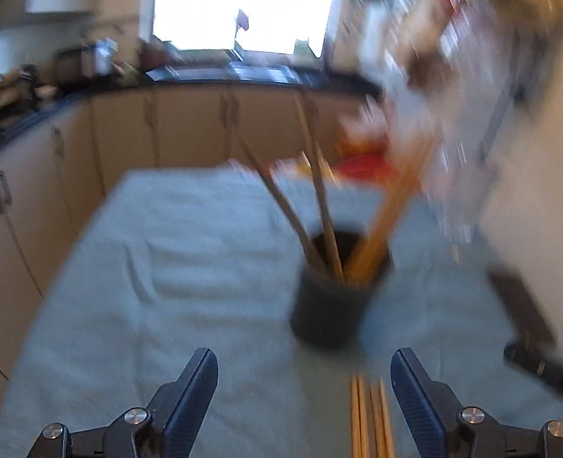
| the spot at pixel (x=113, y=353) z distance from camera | 0.254 meters |
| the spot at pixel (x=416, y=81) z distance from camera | 0.956 meters |
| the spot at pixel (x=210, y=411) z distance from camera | 0.224 meters |
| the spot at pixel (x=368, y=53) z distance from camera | 1.439 meters |
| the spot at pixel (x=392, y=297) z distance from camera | 0.361 meters |
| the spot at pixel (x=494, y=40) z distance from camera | 0.516 meters |
